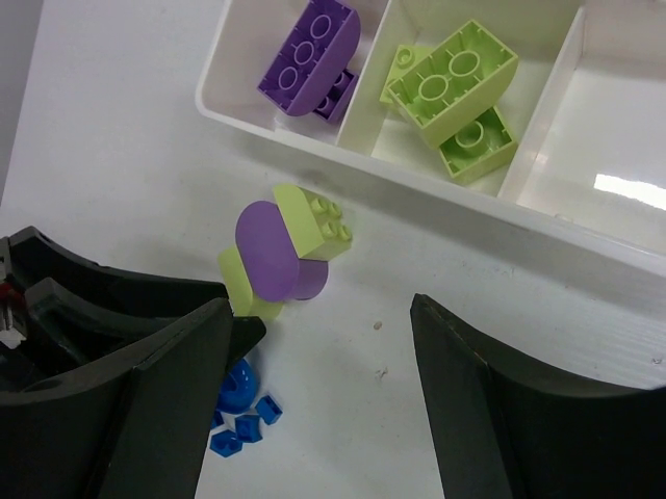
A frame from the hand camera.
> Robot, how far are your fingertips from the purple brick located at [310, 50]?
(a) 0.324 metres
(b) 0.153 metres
(b) 0.153 metres
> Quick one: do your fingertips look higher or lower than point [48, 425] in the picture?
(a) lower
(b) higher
(b) higher
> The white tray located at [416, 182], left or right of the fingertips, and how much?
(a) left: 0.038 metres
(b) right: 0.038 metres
(b) right: 0.038 metres
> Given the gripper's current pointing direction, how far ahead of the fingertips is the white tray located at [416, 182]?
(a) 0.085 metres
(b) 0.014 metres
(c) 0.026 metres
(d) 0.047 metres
(d) 0.047 metres
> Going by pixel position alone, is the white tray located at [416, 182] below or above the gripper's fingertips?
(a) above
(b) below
(a) above
